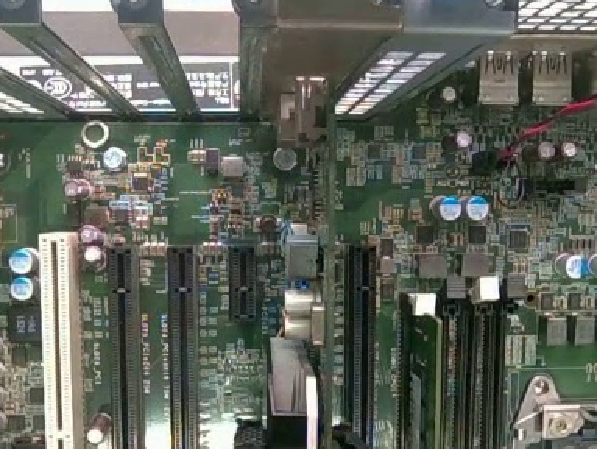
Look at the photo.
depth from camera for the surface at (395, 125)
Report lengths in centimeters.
roughly 21.7 centimeters
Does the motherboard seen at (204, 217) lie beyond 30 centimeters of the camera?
nope
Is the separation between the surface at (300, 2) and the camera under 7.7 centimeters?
nope
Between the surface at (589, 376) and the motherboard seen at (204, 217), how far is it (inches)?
roughly 5.9 inches
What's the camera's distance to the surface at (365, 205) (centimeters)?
roughly 21.7 centimeters
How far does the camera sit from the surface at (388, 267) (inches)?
roughly 8.5 inches
